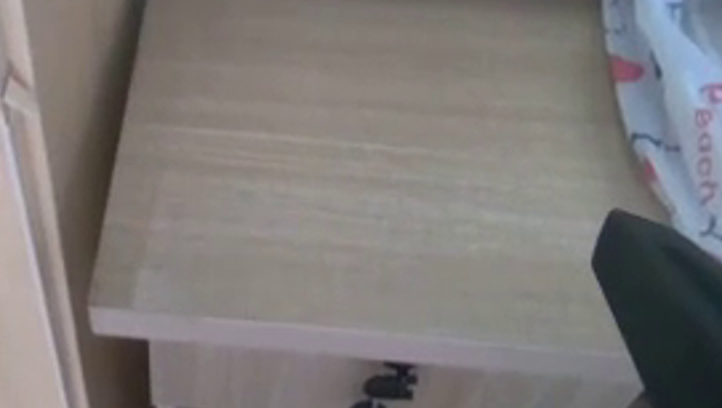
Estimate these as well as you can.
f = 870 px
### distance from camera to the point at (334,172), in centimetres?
52.7 cm

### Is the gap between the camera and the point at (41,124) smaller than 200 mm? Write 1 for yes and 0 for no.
0

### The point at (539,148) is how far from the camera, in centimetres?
56.9 cm

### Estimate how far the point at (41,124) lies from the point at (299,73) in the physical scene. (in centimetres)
19.8 cm

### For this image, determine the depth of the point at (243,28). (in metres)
0.592 m

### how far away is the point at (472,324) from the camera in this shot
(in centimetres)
48.0 cm

